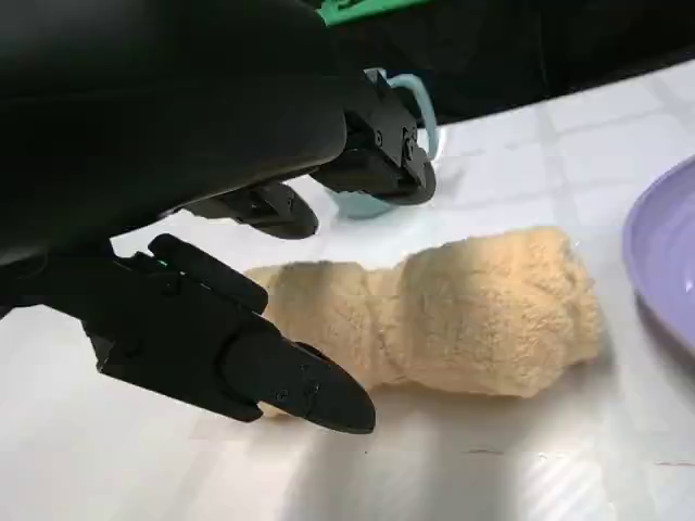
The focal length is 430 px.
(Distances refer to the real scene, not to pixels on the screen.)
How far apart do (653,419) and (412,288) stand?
9.5 cm

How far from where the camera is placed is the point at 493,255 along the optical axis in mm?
160

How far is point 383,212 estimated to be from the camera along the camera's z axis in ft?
1.175

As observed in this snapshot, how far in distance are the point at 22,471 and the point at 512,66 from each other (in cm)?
72.8

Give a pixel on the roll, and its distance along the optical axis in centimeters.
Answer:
(456,315), 15.4 centimeters

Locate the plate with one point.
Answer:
(662,261)

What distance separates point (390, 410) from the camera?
0.194 meters

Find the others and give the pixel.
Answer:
[365, 204]

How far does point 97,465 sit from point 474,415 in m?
0.216

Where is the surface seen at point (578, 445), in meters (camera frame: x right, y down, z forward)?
(0.080, 0.065, 0.150)

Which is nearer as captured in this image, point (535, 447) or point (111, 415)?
point (535, 447)

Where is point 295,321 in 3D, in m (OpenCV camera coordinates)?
(-0.023, 0.024, 0.174)

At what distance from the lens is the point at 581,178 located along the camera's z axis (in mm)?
283

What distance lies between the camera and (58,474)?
25.1 cm

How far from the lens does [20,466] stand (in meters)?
0.273

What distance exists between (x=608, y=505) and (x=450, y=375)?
62 millimetres

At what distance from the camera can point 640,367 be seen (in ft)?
0.537

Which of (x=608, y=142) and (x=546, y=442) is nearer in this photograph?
(x=546, y=442)

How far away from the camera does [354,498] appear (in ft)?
0.548
